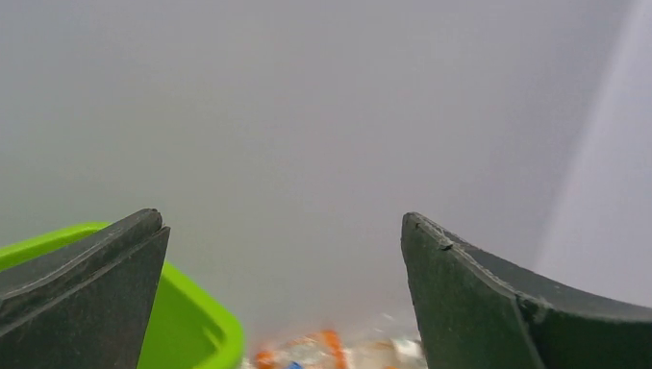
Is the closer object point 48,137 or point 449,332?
point 449,332

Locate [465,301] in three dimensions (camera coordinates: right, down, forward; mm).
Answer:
(30, 25, 94)

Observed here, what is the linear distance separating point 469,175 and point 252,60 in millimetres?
473

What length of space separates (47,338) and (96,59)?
1.644 ft

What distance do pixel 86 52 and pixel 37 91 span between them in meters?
0.078

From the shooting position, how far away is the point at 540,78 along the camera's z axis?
771 millimetres

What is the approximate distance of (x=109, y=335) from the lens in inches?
4.04

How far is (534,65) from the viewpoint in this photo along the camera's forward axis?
753mm

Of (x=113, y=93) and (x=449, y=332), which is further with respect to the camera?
(x=113, y=93)

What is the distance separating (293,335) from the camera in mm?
819

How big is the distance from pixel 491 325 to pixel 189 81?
531mm

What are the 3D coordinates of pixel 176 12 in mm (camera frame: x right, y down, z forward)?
(-185, -213, 493)

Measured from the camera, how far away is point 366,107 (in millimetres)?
661

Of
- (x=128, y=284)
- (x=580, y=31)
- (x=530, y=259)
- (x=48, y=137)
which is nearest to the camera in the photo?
(x=128, y=284)

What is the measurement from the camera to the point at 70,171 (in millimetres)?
537

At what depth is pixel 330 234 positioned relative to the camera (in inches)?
29.34

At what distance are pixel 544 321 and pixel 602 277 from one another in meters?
0.960

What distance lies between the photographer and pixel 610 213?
0.842 m

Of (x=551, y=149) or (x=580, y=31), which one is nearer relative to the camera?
(x=580, y=31)

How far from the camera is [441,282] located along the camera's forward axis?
0.109m

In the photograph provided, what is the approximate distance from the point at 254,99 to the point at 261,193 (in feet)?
0.508

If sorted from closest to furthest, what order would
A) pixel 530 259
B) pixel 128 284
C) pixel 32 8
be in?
pixel 128 284 < pixel 32 8 < pixel 530 259

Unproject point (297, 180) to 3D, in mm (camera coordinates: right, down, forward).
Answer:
(-47, -7, 673)
